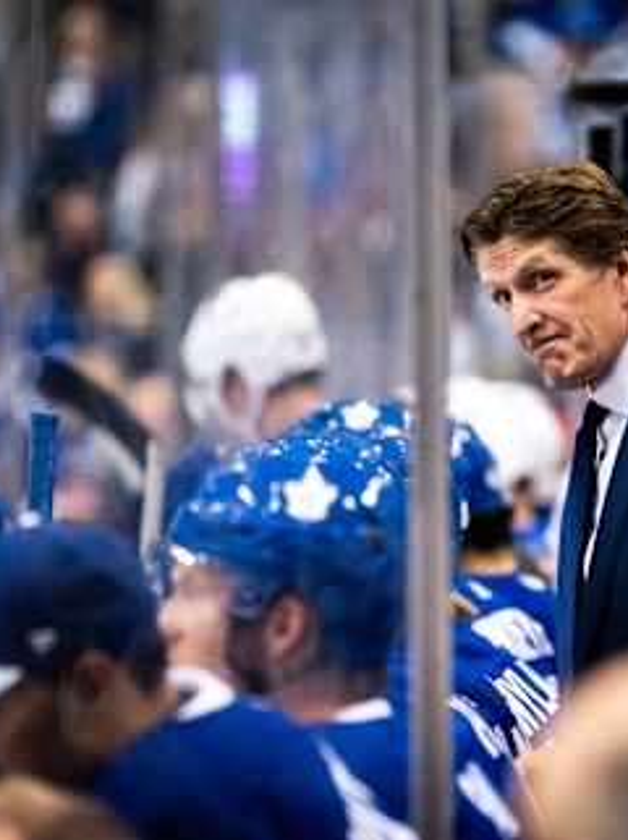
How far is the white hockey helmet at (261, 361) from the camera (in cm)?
870.6
